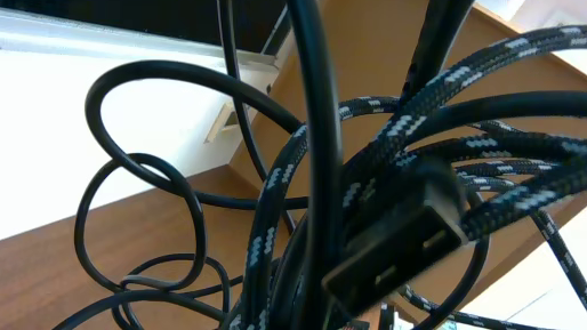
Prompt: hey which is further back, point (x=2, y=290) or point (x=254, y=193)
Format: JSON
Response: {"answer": "point (x=254, y=193)"}

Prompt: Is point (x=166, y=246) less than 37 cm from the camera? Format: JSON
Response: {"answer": false}

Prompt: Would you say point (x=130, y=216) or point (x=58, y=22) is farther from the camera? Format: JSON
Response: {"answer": "point (x=130, y=216)"}

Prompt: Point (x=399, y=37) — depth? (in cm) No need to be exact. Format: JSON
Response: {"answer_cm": 103}

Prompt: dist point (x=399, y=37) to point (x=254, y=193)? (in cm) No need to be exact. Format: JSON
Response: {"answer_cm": 65}

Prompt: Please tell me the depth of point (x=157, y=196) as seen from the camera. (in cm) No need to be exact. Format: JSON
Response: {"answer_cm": 95}

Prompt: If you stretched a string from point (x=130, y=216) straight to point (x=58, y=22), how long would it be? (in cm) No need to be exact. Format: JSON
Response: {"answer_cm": 46}

